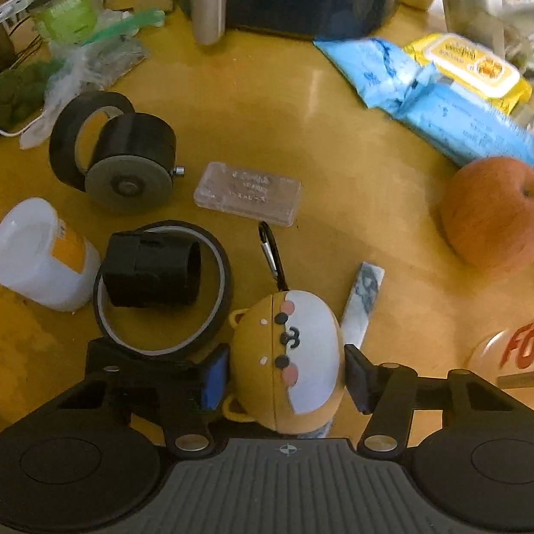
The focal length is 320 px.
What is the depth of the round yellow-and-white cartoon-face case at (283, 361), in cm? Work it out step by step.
Real size ≈ 4.4 cm
Edges: (230, 362), (342, 361)
Apparent size = √((342 − 230)² + (362 − 361)²) = 112 px
Depth = focal length × real size / apparent size = 320 × 4.4 / 112 = 12.6 cm
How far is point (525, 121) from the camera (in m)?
0.217
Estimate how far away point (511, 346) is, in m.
0.136
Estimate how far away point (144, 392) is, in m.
0.080
